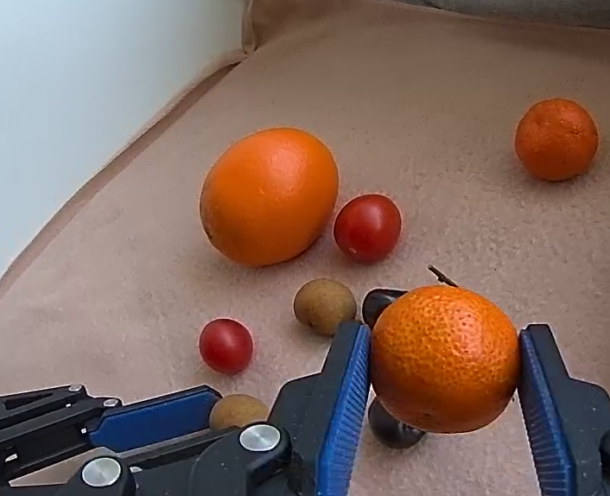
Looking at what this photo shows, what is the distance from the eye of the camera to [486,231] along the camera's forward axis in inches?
9.24

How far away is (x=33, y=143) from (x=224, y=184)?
0.229 metres

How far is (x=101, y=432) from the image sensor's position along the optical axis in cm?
19.9

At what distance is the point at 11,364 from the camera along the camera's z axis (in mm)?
321

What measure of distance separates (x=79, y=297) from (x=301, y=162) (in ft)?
0.606

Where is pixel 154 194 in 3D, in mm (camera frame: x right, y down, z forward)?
(-110, -36, 375)

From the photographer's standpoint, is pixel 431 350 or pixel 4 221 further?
pixel 4 221

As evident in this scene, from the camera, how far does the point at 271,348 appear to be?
243 mm

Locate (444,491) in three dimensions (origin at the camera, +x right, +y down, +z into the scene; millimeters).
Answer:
(44, 85, 166)

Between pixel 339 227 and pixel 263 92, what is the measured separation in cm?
19.9

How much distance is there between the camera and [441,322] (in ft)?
0.356

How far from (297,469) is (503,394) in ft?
0.165

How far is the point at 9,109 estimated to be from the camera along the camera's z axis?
1.181ft

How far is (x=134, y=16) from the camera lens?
0.397 metres

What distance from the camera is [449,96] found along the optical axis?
1.020 feet

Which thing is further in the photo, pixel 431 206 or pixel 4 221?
pixel 4 221

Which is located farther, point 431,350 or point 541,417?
point 431,350

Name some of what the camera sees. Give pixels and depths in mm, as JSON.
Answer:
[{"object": "mandarin", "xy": [446, 359], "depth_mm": 104}]
